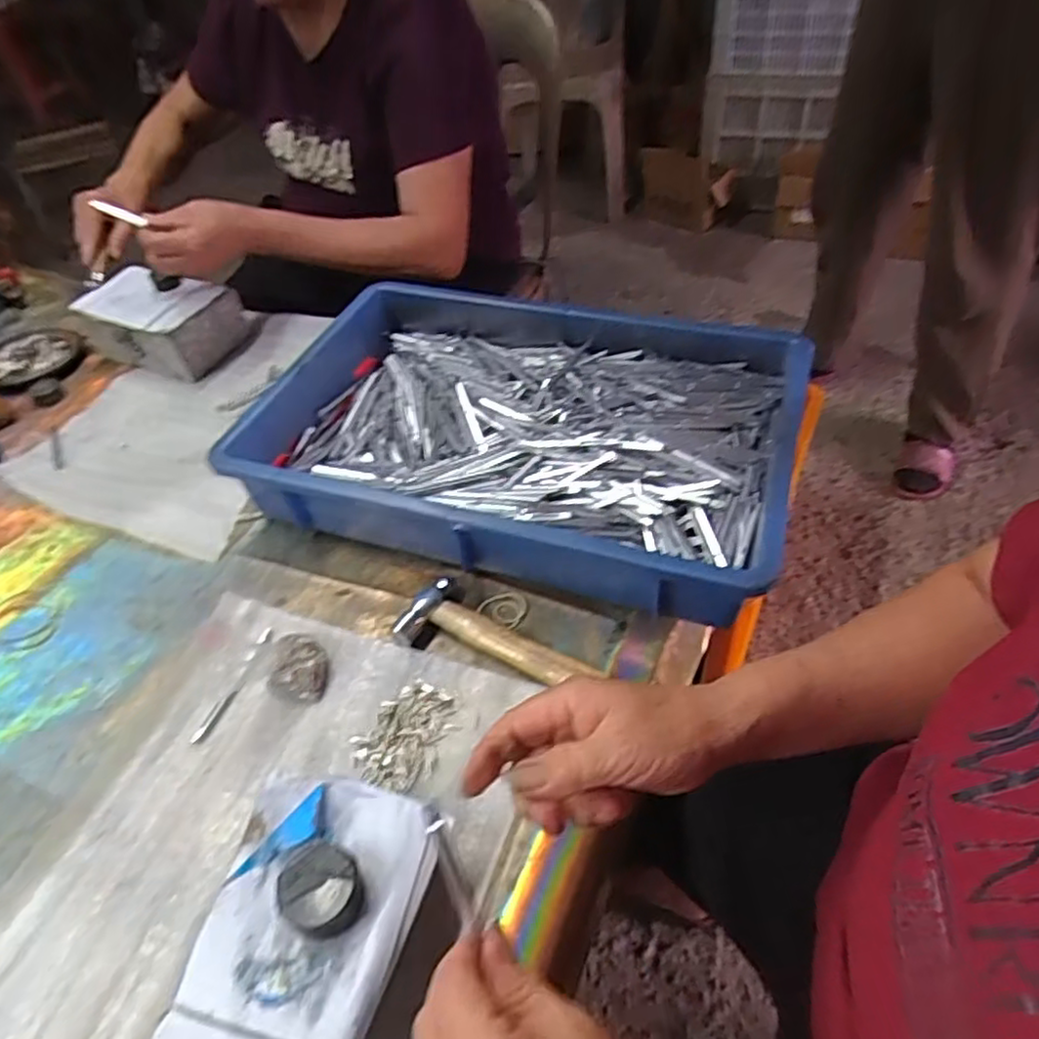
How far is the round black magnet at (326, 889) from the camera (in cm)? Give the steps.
Endpoints: (320, 838), (320, 940)
Real size ≈ 5.0 cm
Size in pixels = 940 - 838 = 102 px
Focal length ≈ 690 px
Distance from the camera = focal length × real size / size in pixels = 690 × 5.0 / 102 = 33.8 cm
